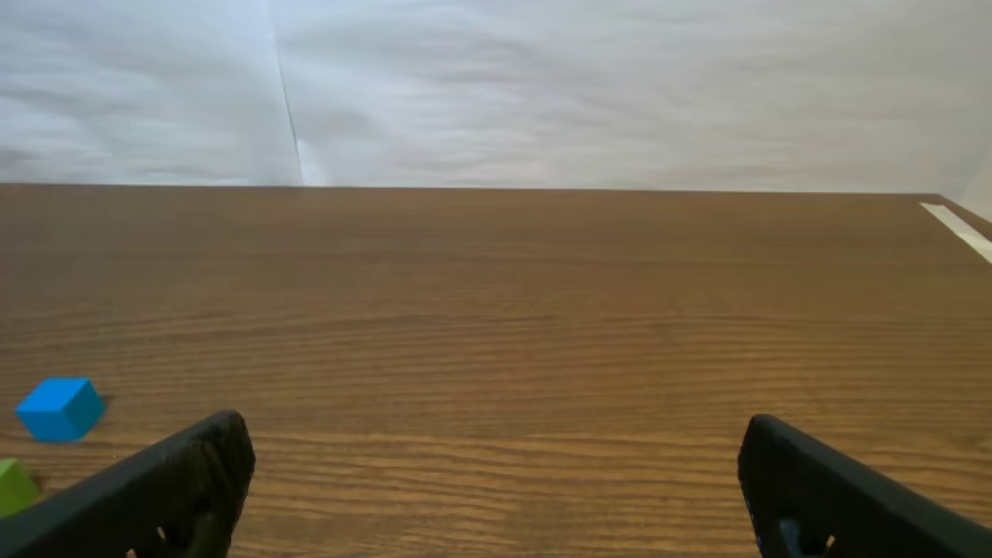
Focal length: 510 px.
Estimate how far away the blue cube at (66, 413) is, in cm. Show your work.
Physical size ≈ 4.0 cm
Endpoints: (38, 385), (85, 433)
Size in the image = √((85 − 38)² + (433 − 385)²) = 67 px
Depth = focal length × physical size ÷ size in the image = 510 × 4.0 ÷ 67 = 30.4 cm
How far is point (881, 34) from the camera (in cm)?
53.6
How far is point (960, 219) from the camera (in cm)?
58.4
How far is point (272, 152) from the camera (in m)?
0.614
